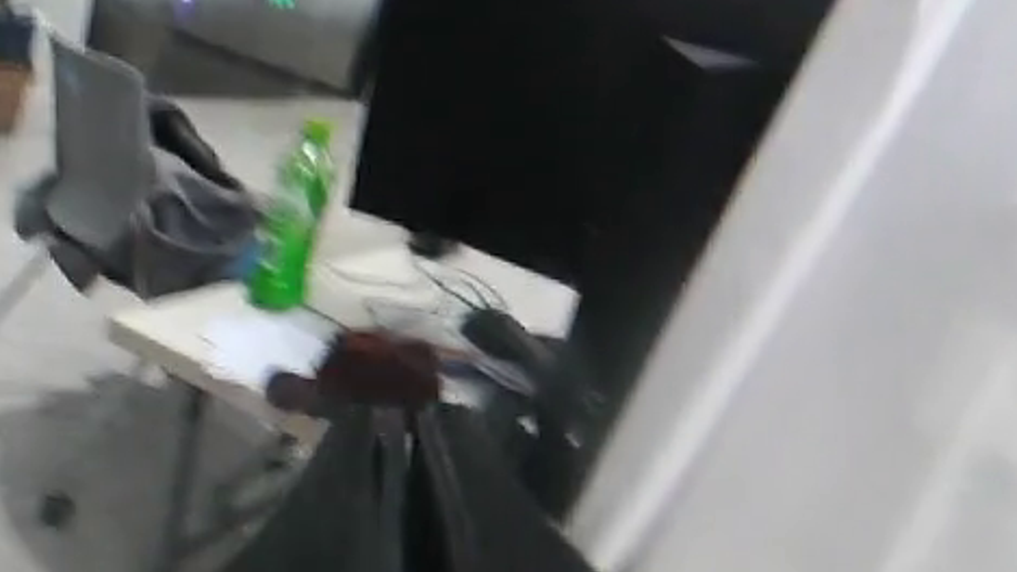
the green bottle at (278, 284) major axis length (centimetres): 22.1
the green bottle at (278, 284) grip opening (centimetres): 6.3
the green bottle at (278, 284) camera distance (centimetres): 120.3
